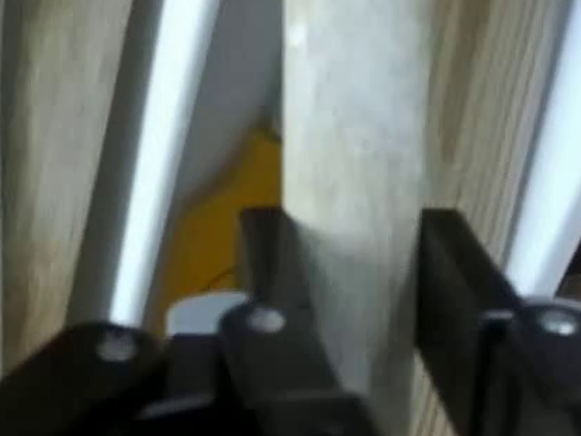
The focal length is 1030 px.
Between the spot at pixel (118, 128) and the spot at pixel (199, 206), what's closest to the camera? Between the spot at pixel (118, 128) and the spot at pixel (199, 206), the lens is nearest to the spot at pixel (118, 128).
Between the spot at pixel (310, 383) and the spot at pixel (490, 362), what's closest to the camera? Between the spot at pixel (310, 383) and the spot at pixel (490, 362), the lens is nearest to the spot at pixel (310, 383).
Between the spot at pixel (199, 141) and the spot at pixel (204, 362), what's closest to the camera? Between the spot at pixel (199, 141) and the spot at pixel (204, 362), the lens is nearest to the spot at pixel (204, 362).
From where this photo was taken, how far away is the spot at pixel (529, 349)? Along the camera's viewing axis, the spot at pixel (529, 349) is 126 mm out.
